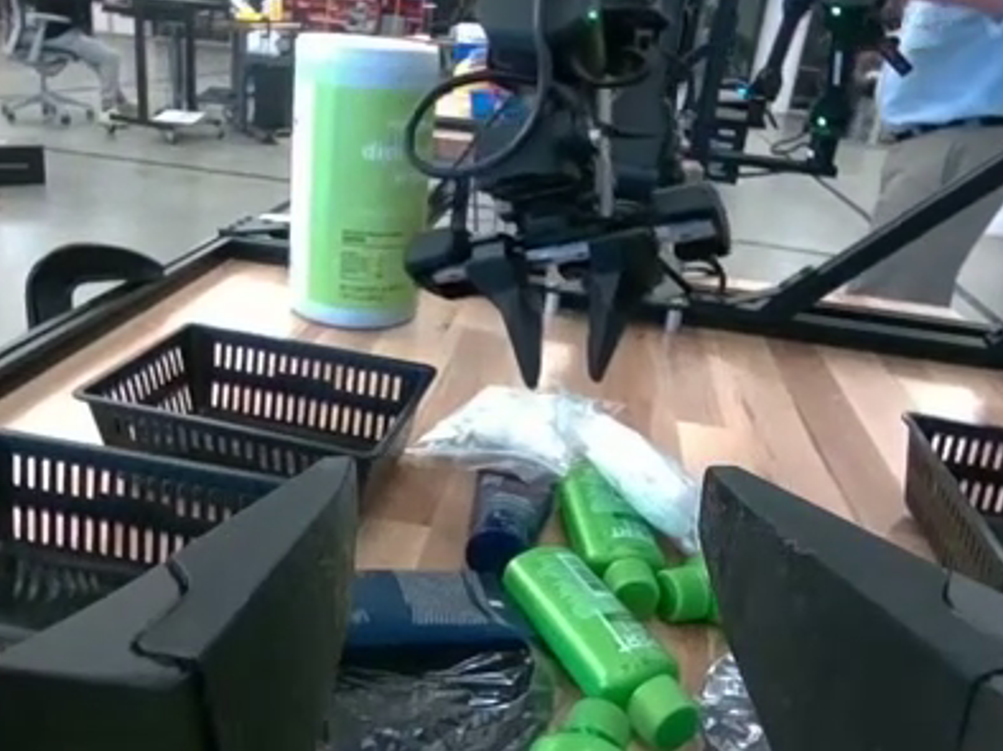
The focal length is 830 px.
width of the tall pale-green cylinder @ (365,75) in scene: 10.4 centimetres
longest side of the tall pale-green cylinder @ (365,75): 21.7 centimetres
the tall pale-green cylinder @ (365,75) depth: 59.0 centimetres
